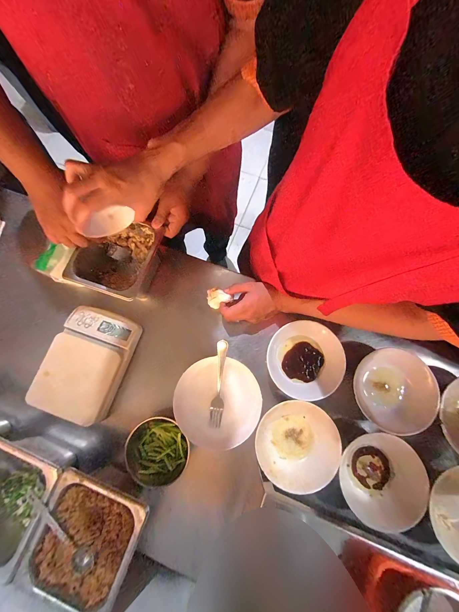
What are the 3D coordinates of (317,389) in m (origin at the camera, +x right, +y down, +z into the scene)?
(0.177, 0.169, 0.459)

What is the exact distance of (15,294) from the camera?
0.634m

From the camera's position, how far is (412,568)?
1.042 ft

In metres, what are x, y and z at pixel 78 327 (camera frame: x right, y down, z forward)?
(-0.330, 0.047, 0.496)

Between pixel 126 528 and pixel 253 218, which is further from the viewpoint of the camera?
pixel 253 218

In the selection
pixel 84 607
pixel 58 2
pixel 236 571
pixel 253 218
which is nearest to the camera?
pixel 58 2

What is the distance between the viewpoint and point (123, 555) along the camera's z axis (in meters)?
0.358

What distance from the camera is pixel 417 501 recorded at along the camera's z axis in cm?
40.7

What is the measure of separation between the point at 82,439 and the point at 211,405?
12.03 inches

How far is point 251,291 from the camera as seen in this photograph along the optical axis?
0.490 meters

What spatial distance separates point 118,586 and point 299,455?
349 mm

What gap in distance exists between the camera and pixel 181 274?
58.2cm

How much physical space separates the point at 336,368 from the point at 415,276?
29.3 centimetres

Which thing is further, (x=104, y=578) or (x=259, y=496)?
(x=259, y=496)

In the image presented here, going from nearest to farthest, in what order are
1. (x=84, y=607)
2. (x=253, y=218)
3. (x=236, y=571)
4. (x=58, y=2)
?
(x=58, y=2), (x=84, y=607), (x=236, y=571), (x=253, y=218)

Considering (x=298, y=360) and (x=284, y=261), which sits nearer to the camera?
(x=284, y=261)

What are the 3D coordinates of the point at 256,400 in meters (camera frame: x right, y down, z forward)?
(0.052, 0.185, 0.444)

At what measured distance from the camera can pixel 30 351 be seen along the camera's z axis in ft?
2.046

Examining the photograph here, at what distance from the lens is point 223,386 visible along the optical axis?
0.475m

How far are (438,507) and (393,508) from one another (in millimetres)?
131

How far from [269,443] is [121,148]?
2.201ft

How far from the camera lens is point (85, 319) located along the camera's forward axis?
505 millimetres

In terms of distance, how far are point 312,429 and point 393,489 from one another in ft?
0.570
